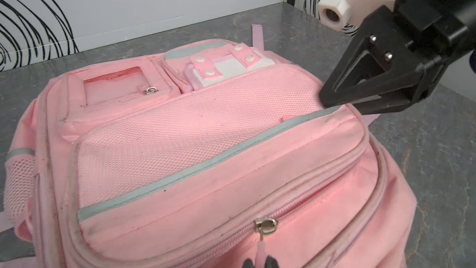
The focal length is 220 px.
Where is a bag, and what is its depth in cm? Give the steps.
Position in the image: (185, 143)
Edge pixels: (5, 188), (409, 188)
Apparent span = 409 - 5 = 404 px
True span ≈ 35.8 cm
Distance from the camera = focal length × true span / apparent span = 220 × 35.8 / 404 = 19.5 cm
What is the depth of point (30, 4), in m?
0.406
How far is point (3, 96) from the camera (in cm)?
35.7
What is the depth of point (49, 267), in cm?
12.8
